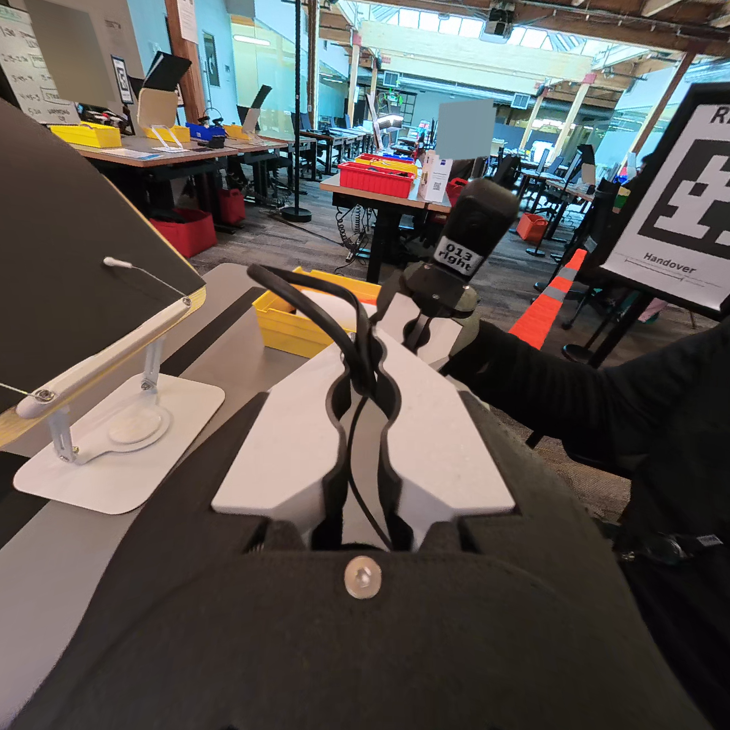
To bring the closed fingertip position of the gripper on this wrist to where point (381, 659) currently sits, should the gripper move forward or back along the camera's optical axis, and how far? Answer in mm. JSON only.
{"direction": "back", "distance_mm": 111}

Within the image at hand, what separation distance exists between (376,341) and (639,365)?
0.426 metres

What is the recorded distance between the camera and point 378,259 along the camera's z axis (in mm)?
1991

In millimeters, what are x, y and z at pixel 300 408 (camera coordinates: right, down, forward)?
(-19, 13, 89)

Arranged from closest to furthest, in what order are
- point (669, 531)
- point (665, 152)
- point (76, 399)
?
point (669, 531) < point (76, 399) < point (665, 152)

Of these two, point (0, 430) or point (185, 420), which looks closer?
point (0, 430)

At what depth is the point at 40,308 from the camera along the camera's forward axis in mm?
298

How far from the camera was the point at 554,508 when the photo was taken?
0.063 meters

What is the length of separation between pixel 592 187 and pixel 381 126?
269.6 centimetres

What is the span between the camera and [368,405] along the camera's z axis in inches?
21.72

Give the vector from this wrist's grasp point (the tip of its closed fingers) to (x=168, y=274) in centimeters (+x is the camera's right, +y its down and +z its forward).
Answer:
(-27.2, -11.0, 27.2)

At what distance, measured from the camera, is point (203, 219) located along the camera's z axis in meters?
2.541

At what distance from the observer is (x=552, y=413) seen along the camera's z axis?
406 mm

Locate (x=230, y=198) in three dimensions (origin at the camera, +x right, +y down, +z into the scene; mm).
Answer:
(-1389, -1727, 3173)

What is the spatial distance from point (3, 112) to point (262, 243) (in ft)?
9.377

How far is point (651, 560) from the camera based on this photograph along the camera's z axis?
30.8cm

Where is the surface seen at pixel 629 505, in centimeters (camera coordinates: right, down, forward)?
(30.9, 16.4, 35.9)

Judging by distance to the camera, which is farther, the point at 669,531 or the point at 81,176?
the point at 81,176

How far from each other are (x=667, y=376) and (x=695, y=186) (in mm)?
410

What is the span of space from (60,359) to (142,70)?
7.369 m

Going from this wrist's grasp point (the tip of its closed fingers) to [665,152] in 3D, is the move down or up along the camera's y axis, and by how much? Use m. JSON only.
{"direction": "up", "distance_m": 0.359}

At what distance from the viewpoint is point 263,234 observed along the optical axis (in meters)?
3.188

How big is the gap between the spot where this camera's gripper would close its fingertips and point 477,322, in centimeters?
15.3

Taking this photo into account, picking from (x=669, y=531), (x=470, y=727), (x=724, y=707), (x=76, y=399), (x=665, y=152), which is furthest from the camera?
(x=665, y=152)

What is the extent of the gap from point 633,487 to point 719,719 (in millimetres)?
184

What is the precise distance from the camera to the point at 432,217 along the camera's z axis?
73.24 inches

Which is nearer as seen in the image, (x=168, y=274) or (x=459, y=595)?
(x=459, y=595)
